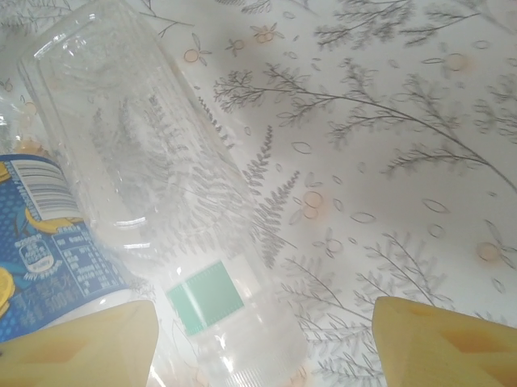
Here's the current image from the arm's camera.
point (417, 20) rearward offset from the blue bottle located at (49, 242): 1.2 in
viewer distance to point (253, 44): 6.7 in
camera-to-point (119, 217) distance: 6.8 in
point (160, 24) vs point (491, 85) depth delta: 1.5 in
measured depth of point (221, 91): 6.7 in
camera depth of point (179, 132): 6.8 in
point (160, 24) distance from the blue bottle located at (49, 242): 5.3 in
